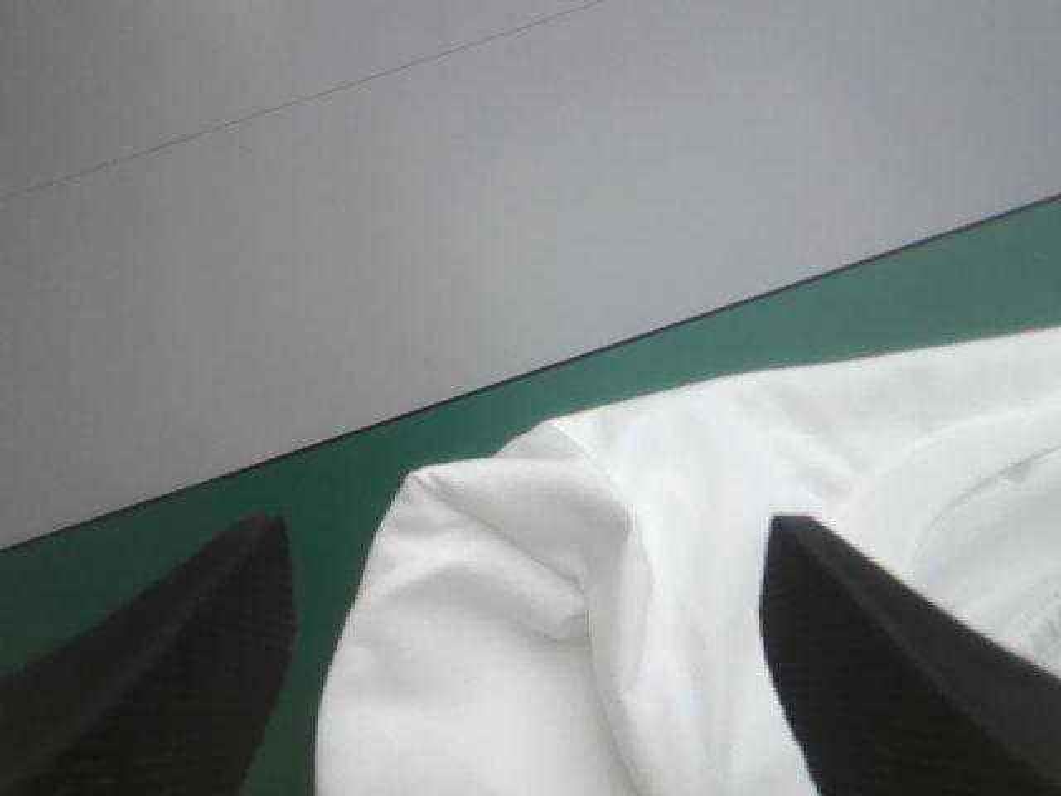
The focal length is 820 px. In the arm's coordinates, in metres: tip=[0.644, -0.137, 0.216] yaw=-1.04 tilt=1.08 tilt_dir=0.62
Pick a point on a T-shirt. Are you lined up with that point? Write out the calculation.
T-shirt: pixel (551, 634)
Spot straight below the gripper: (620, 787)
Offset right in the image ≈ -0.016 m
Offset up in the image ≈ 0.040 m
Image right, in the arm's axes = (cos(yaw), sin(yaw)) = (cos(-1.04), sin(-1.04)) = (0.506, -0.862)
Image up, in the arm's axes = (-sin(yaw), cos(yaw)) = (0.862, 0.506)
Move = offset right · image right + offset up · image up = -0.016 · (0.506, -0.862) + 0.040 · (0.862, 0.506) = (0.026, 0.034) m
Target = tip + move = (0.644, -0.137) + (0.026, 0.034) = (0.670, -0.103) m
Length of the move = √(0.026² + 0.034²) = 0.043 m
Lined up (within 0.02 m)? 0.043 ≥ 0.02, so no
